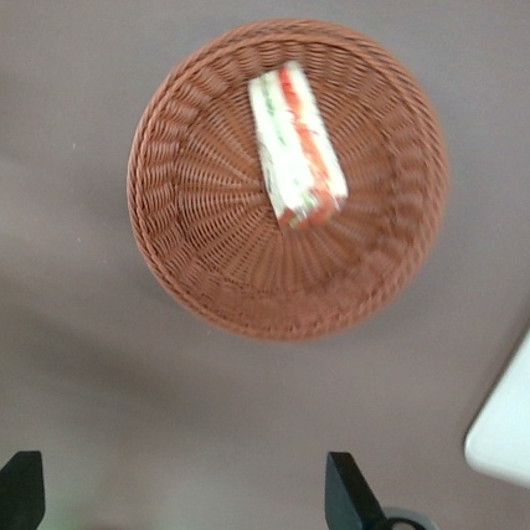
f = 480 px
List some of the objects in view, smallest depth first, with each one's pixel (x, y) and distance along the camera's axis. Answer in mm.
wrapped sandwich: [305, 183]; 377 mm
brown wicker basket: [202, 220]; 504 mm

